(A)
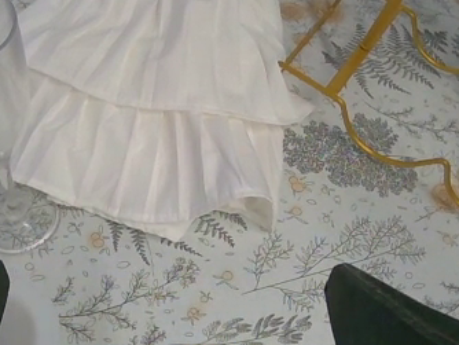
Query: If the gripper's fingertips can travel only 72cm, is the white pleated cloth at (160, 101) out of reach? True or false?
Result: False.
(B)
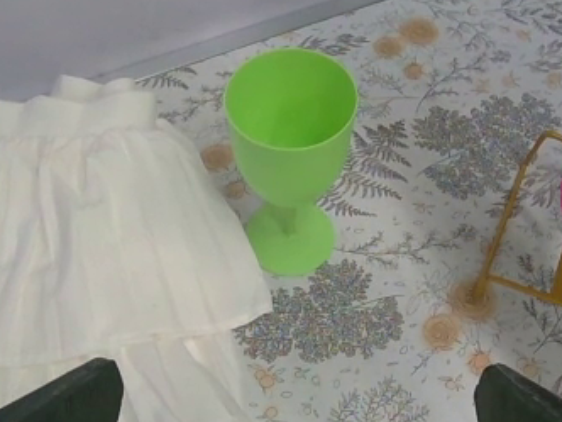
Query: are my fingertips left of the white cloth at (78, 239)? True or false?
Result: False.
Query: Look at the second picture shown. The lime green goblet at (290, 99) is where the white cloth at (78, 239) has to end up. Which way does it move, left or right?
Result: Right.
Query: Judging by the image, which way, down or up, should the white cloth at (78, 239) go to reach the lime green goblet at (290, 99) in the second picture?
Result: Up.
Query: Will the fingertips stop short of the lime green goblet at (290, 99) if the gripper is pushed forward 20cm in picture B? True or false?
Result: True.
